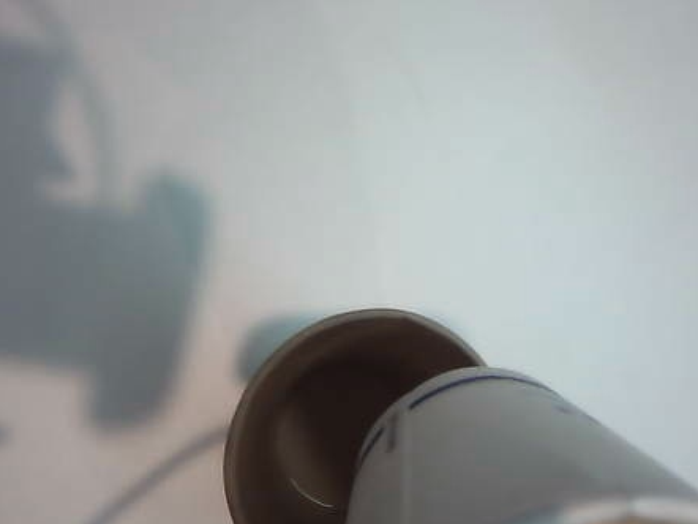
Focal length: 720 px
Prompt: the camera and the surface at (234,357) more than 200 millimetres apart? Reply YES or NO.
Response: YES

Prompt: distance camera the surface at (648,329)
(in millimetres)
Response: About 302 millimetres

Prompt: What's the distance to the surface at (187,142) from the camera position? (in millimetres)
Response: About 291 millimetres

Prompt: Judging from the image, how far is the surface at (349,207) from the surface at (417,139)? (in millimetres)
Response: About 42 millimetres

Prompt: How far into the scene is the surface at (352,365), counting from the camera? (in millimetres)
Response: About 268 millimetres

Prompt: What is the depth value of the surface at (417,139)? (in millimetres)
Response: About 303 millimetres

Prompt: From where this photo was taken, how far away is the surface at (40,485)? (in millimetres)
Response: About 265 millimetres

